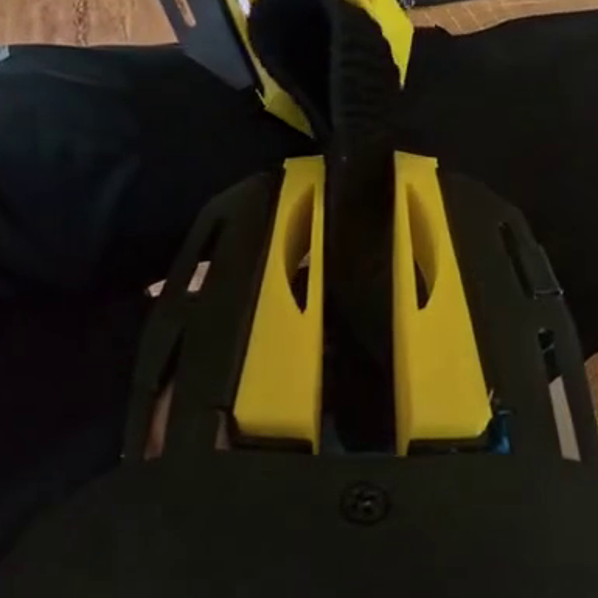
1. Camera-wise, the surface at (x=212, y=358) or the surface at (x=79, y=305), which is closer?
The surface at (x=212, y=358)
2. How far is the surface at (x=530, y=112) from me, looking through this camera?
27.0 centimetres
3. How far would I have to move to get from the surface at (x=530, y=112) to the surface at (x=14, y=390) in a straight line?
37.0 centimetres
4. Which sits in front relative to the camera, the surface at (x=446, y=235) or the surface at (x=14, y=390)?
The surface at (x=446, y=235)
5. Measure the surface at (x=446, y=235) to the surface at (x=13, y=294), straight line.
22.2 centimetres
